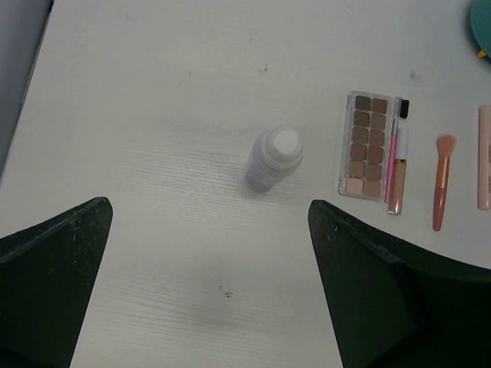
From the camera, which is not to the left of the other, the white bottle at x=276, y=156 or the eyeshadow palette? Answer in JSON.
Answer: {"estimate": "the eyeshadow palette"}
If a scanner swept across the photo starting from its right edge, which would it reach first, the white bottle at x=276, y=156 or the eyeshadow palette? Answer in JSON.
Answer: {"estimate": "the eyeshadow palette"}
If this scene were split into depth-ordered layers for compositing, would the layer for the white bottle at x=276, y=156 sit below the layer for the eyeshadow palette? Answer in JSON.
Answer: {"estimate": "no"}
